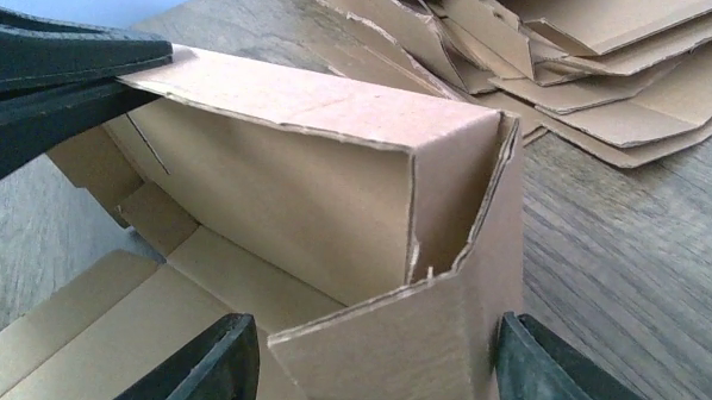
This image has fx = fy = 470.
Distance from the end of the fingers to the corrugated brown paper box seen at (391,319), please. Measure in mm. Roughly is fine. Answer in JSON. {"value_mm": 21}
